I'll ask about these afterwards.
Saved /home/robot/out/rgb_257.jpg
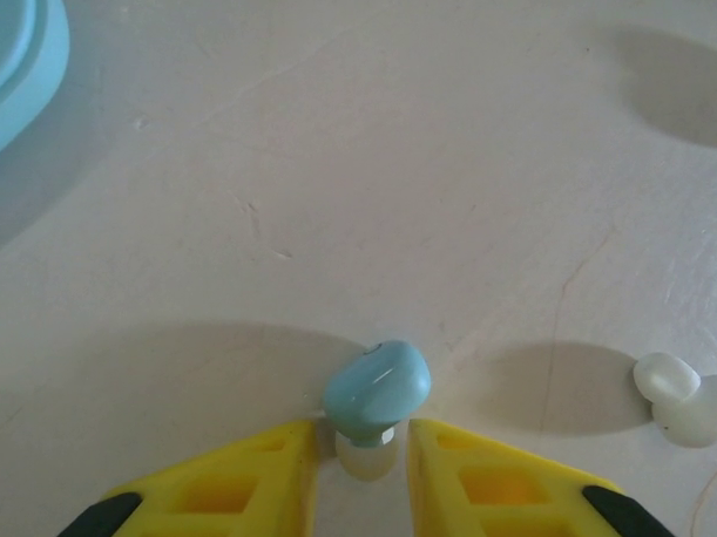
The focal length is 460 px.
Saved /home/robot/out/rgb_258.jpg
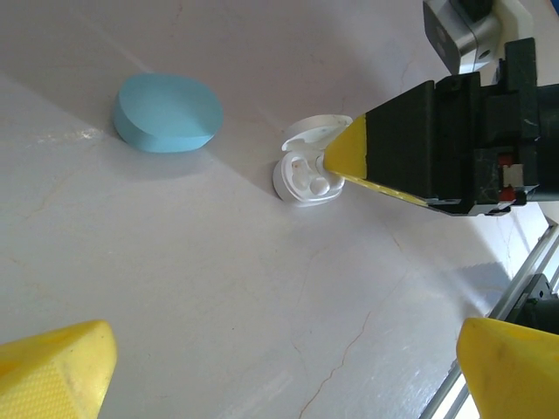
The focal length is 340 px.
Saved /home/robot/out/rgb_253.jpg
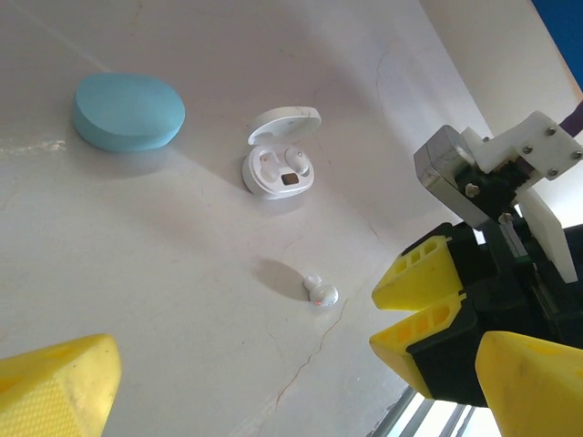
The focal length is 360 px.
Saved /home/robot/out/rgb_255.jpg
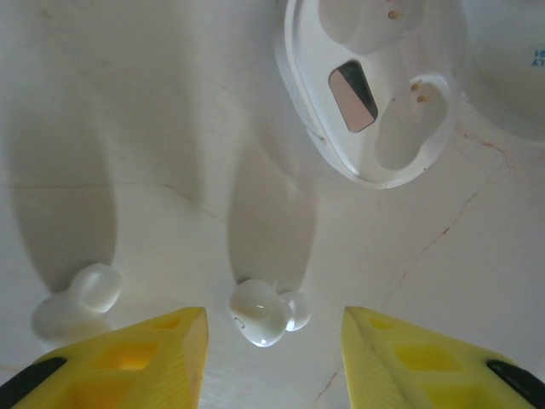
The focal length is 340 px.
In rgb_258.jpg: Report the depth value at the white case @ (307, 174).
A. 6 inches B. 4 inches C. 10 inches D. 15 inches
C.
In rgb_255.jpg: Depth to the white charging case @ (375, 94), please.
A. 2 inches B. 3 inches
B.
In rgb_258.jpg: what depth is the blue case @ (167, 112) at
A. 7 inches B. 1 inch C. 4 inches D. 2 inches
A.
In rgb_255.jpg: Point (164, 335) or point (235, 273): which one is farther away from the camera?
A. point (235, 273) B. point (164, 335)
A.
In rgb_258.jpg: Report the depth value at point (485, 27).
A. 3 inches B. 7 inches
B.
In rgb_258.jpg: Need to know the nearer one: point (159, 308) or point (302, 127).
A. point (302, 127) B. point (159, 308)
B.
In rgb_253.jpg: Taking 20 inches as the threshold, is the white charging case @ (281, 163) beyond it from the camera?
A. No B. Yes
A.
